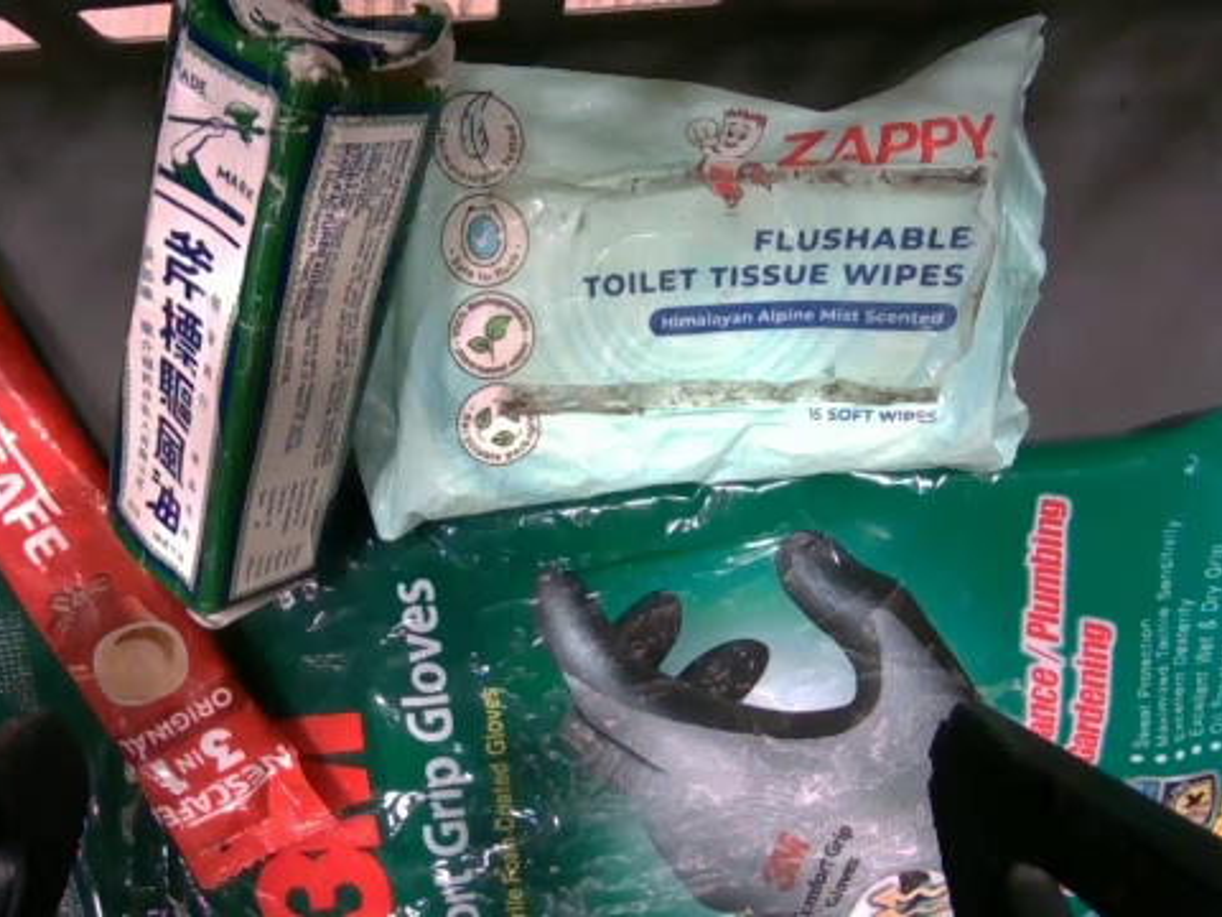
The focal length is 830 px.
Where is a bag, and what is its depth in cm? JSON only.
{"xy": [721, 271], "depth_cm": 14.0}
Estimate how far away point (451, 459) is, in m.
0.147
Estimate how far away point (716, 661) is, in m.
0.176
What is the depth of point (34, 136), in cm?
15.3
